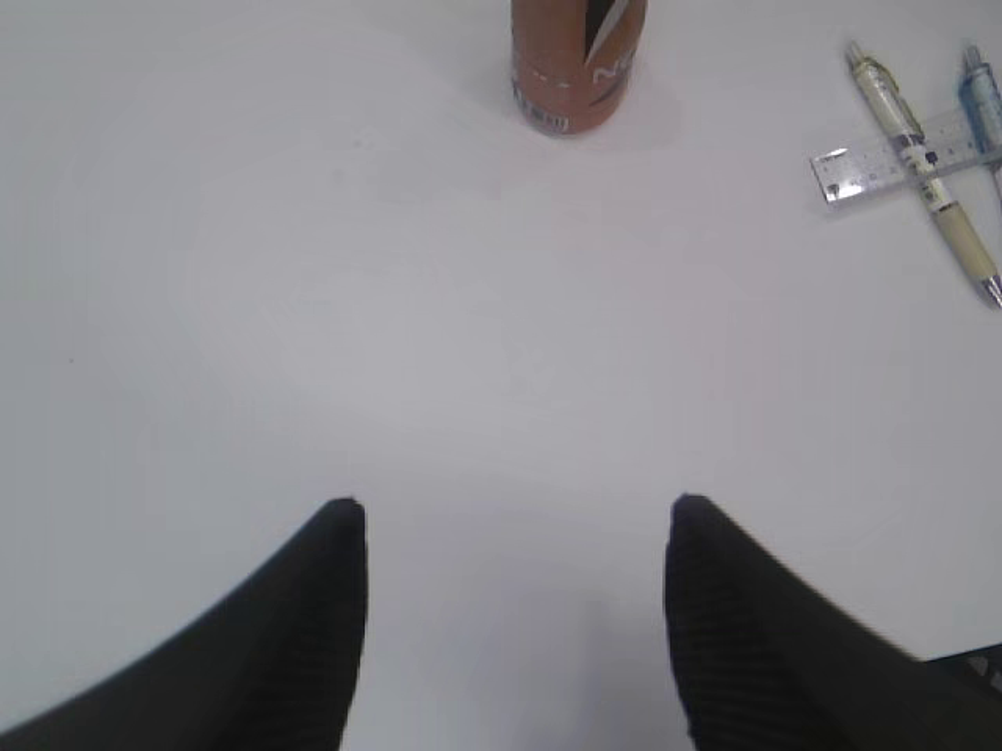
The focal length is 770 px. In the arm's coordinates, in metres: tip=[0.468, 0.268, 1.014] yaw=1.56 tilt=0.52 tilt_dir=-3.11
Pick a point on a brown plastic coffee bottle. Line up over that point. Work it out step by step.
Brown plastic coffee bottle: at (575, 46)
Where the gripper would land: (520, 494)
Offset right in the image ≈ 0.022 m
Offset up in the image ≈ 0.179 m
Image right, in the arm's axes = (cos(yaw), sin(yaw)) = (cos(1.56), sin(1.56)) = (0.011, 1.000)
Image up, in the arm's axes = (-sin(yaw), cos(yaw)) = (-1.000, 0.011)
Move = offset right × image right + offset up × image up = 0.022 × (0.011, 1.000) + 0.179 × (-1.000, 0.011) = (-0.179, 0.024) m
Target = tip + move = (0.468, 0.268) + (-0.179, 0.024) = (0.289, 0.292) m
Length of the move = √((-0.179)² + 0.024²) = 0.181 m
Lined up to begin with (within 0.02 m)? 0.181 ≥ 0.02, so no
